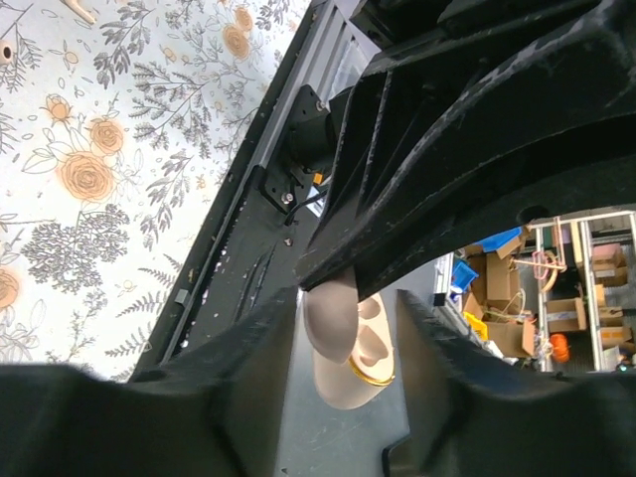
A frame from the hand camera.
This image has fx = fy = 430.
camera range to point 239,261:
46.5 cm
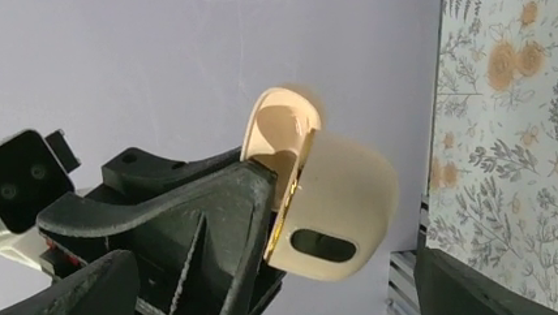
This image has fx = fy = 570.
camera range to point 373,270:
78.1 cm
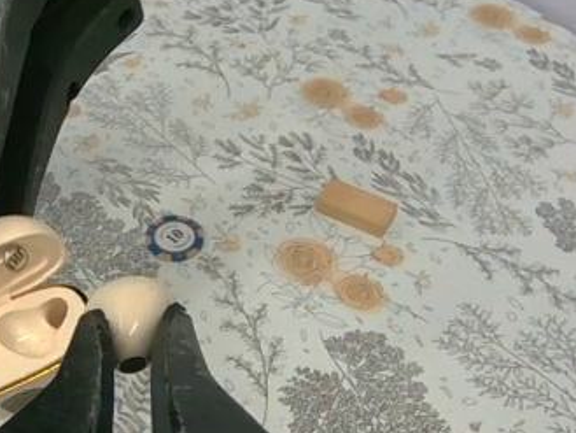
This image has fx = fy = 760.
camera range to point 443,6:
74.8 cm
